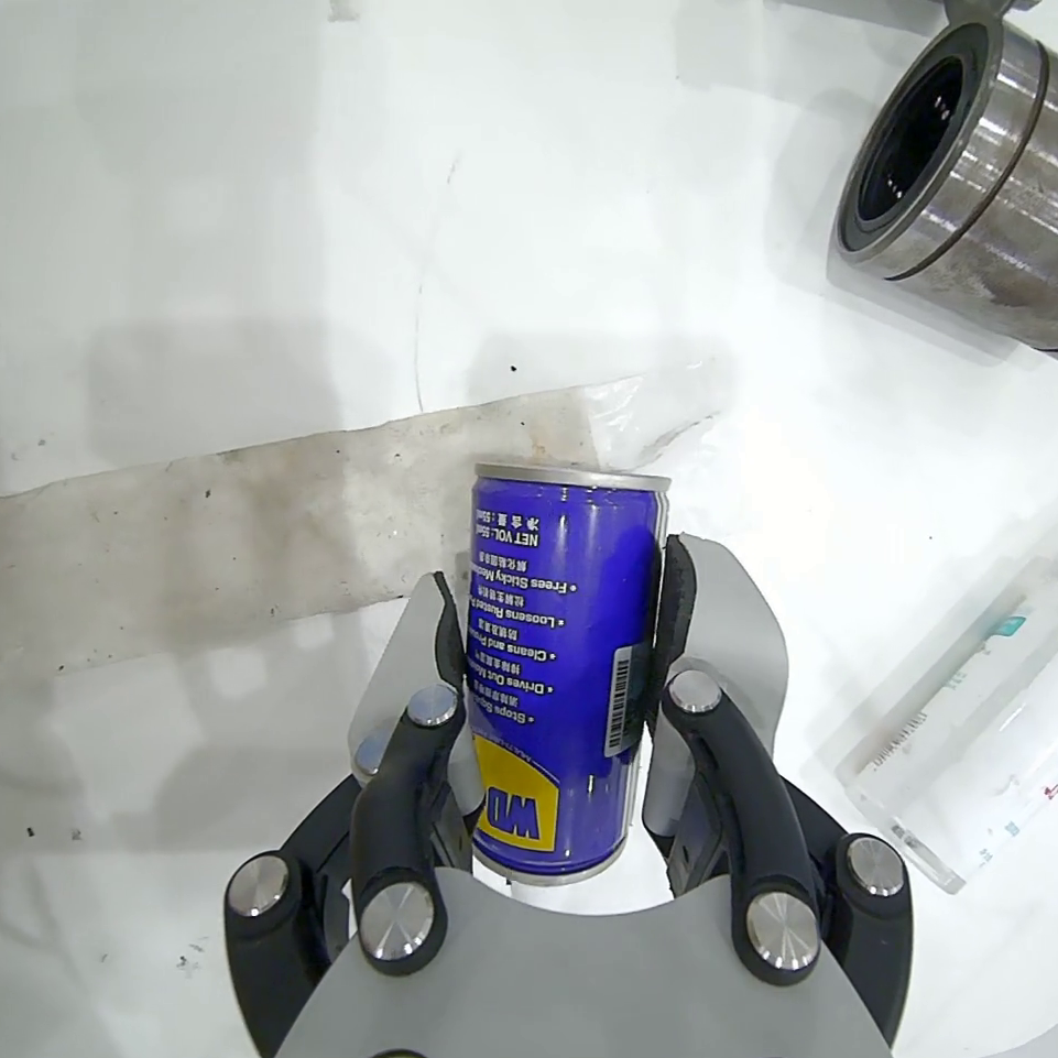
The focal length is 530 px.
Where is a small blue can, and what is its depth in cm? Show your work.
Location: (563, 672)
Edge pixels: (546, 882), (571, 472)
Apparent span = √((571 − 546)² + (882 − 472)²) = 411 px
True span ≈ 8.3 cm
Depth = focal length × true span ÷ apparent span = 530 × 8.3 ÷ 411 = 10.7 cm
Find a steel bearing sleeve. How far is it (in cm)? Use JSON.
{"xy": [1037, 210], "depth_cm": 9.6}
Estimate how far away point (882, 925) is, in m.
0.066
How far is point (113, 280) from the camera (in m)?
0.124
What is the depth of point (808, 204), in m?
0.136
